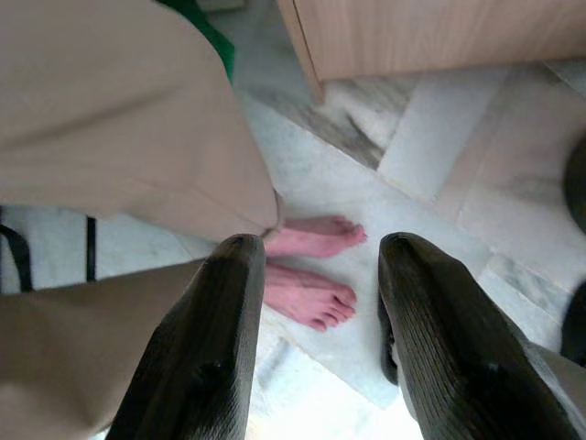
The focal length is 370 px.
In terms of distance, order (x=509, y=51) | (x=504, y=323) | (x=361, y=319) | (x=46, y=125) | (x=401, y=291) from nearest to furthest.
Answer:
(x=504, y=323) < (x=401, y=291) < (x=46, y=125) < (x=509, y=51) < (x=361, y=319)

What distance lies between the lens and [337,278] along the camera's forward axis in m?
0.633

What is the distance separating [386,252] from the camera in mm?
95

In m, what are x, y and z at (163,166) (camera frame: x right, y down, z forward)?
(-0.068, -0.026, 0.190)

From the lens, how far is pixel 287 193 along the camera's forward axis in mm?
672

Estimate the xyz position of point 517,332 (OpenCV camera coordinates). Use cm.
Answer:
(3.8, 2.0, 6.2)

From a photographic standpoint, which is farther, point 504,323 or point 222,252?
point 222,252

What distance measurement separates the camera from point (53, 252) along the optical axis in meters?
0.795

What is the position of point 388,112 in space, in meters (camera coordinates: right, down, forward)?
(0.166, -0.187, 0.656)

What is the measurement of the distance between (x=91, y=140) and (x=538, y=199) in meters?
0.660

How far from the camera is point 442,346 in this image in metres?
0.062

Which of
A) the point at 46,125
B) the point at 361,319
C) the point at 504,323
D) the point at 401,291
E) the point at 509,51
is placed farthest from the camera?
the point at 361,319

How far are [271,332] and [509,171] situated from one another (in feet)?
1.597

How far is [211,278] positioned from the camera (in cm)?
7.3

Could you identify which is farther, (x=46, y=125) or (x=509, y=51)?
(x=509, y=51)

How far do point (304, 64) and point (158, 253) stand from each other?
439 millimetres

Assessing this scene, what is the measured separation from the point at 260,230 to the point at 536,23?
41.6 centimetres

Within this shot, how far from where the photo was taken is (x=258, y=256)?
0.097 meters

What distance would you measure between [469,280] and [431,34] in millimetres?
483

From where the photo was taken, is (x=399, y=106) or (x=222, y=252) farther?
(x=399, y=106)

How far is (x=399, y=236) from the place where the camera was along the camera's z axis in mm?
94

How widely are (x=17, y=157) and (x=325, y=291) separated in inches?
20.27

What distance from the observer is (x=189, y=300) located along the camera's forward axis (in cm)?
6.9
